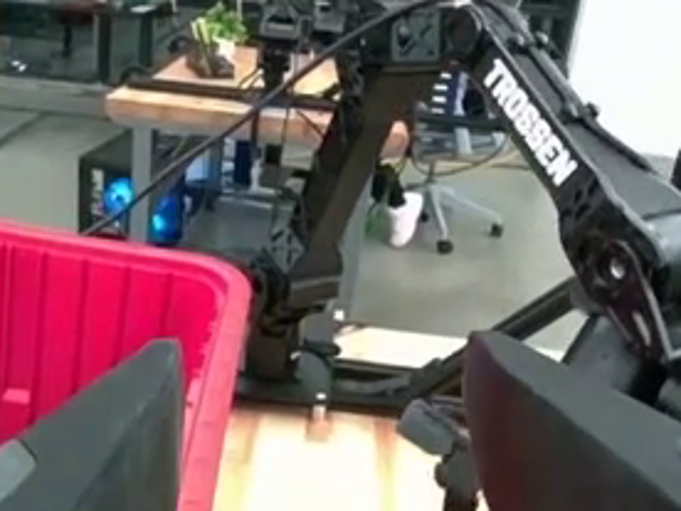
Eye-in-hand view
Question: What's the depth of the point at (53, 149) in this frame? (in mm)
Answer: 4020 mm

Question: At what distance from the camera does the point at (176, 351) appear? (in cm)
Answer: 10 cm

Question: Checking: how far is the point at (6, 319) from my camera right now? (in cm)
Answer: 61 cm

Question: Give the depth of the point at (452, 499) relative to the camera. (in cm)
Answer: 51 cm

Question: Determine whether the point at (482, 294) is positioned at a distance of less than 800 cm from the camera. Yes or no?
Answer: yes

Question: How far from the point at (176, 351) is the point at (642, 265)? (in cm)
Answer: 40 cm

